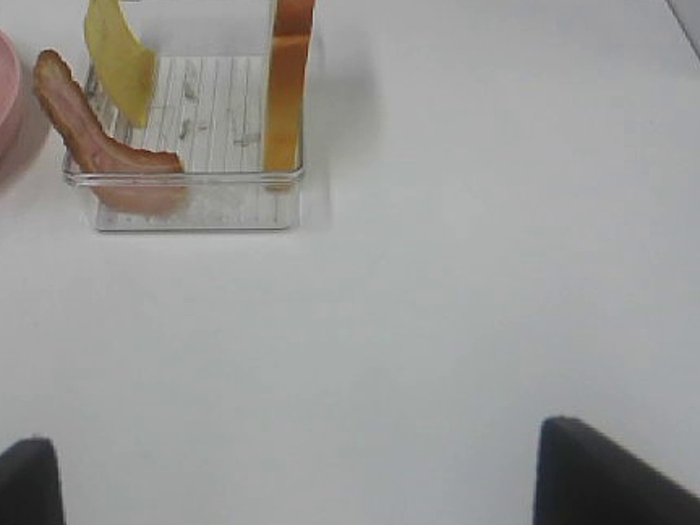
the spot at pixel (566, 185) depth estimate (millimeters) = 505
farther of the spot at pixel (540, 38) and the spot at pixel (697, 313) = spot at pixel (540, 38)
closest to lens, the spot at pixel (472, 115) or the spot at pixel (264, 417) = spot at pixel (264, 417)
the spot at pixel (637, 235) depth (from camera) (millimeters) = 480
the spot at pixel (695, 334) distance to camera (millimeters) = 435
